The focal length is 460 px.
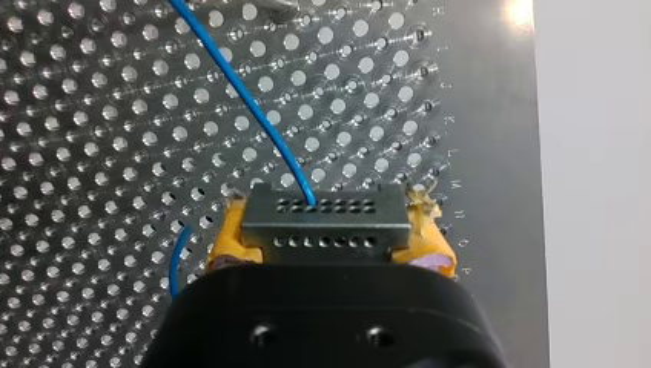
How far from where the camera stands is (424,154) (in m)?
0.304

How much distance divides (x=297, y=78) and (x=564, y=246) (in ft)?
0.725

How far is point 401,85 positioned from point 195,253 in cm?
17.8

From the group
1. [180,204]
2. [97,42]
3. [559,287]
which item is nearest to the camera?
[97,42]

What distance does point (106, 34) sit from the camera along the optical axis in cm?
27.5

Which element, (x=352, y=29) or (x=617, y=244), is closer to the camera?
(x=352, y=29)

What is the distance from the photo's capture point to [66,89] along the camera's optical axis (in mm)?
279

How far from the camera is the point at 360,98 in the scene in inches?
11.54

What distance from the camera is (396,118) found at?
0.973ft

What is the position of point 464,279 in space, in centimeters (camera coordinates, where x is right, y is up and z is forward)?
(9.8, -5.9, 33.0)

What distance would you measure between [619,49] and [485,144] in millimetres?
99

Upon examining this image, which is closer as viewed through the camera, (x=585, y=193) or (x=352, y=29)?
(x=352, y=29)

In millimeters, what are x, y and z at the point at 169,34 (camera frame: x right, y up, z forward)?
(-94, 97, 277)

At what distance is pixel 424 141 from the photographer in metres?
0.302

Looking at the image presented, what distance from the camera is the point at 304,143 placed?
0.970 ft

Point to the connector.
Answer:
(323, 220)

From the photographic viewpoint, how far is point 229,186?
303 mm

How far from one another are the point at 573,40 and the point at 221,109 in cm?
22.3
